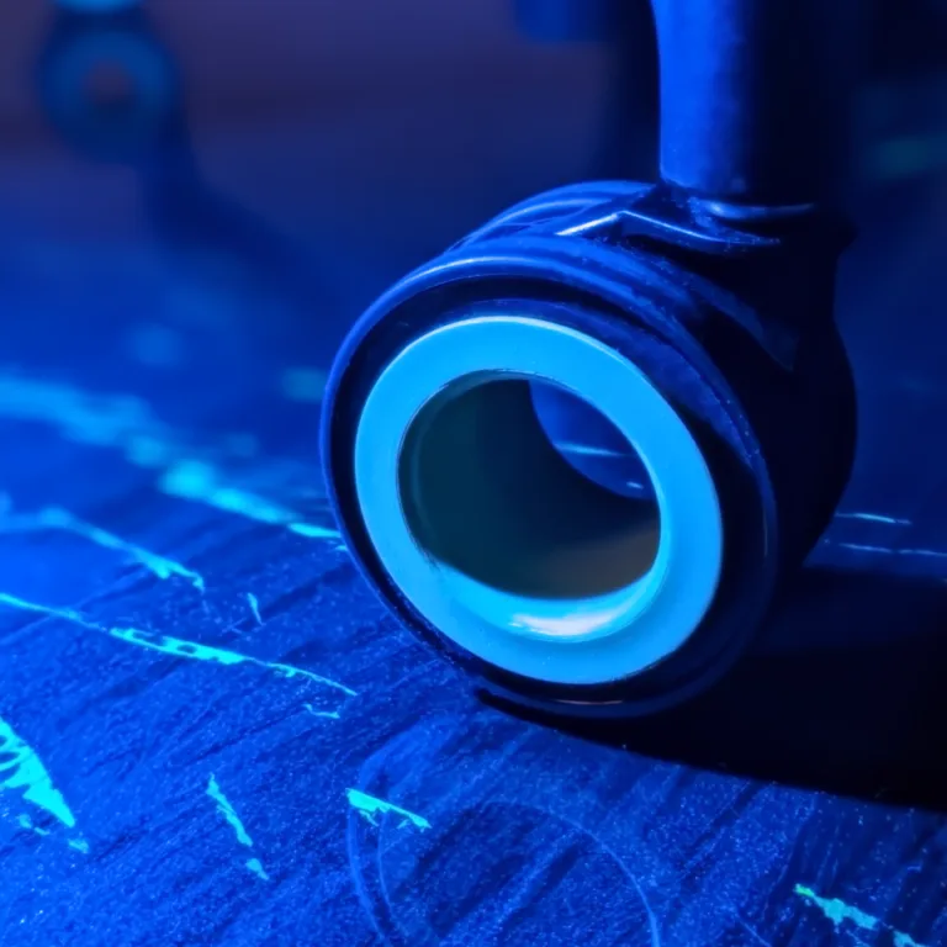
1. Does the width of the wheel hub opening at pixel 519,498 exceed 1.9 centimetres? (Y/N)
Y.
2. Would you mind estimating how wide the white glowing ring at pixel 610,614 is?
Maybe 3.9 centimetres.
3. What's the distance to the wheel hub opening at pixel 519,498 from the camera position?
Close to 20.5 centimetres.
